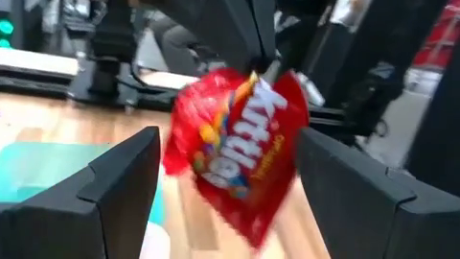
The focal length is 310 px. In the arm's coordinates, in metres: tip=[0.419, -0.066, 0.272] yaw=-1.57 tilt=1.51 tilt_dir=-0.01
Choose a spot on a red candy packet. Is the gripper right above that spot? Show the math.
Red candy packet: at (241, 116)
Where the gripper would land: (231, 143)
Error right in the picture ~ 0.000 m
Error up in the picture ~ 0.002 m
Picture right, in the arm's axes = (cos(yaw), sin(yaw)) = (cos(-1.57), sin(-1.57)) = (0.001, -1.000)
Picture up, in the arm's axes = (-sin(yaw), cos(yaw)) = (1.000, 0.001)
Move = error right * picture right + error up * picture up = 0.000 * (0.001, -1.000) + 0.002 * (1.000, 0.001) = (0.002, 0.000) m
Target = tip + move = (0.419, -0.066) + (0.002, 0.000) = (0.421, -0.066) m
Distance to move = sqrt(0.002**2 + 0.000**2) = 0.002 m
Lined up (within 0.02 m)? 0.002 < 0.02, so yes
